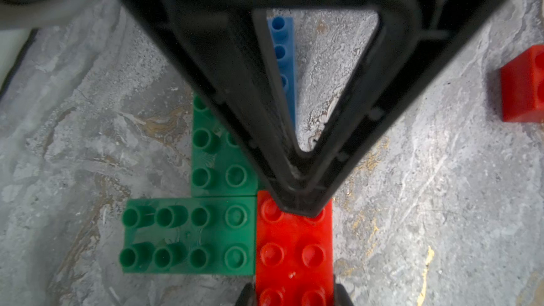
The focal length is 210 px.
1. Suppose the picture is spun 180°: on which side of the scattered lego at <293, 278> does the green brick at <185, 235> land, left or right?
right
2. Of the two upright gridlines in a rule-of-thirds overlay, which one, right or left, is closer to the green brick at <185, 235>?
left
